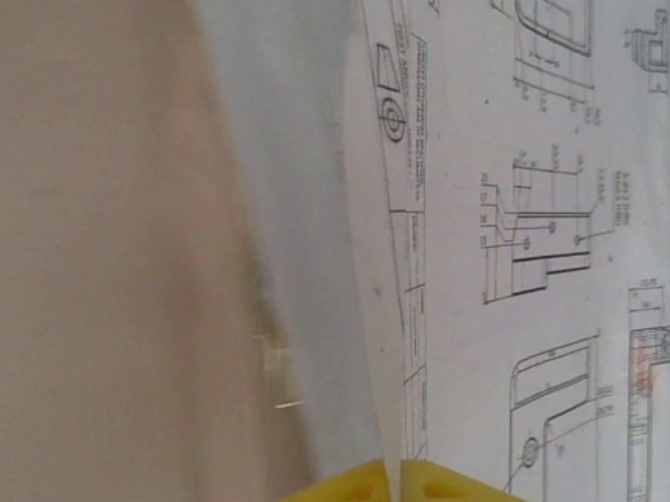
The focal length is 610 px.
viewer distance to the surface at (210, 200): 17 centimeters
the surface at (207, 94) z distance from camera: 18 centimeters
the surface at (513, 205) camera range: 16 centimeters
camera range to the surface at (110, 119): 17 centimeters
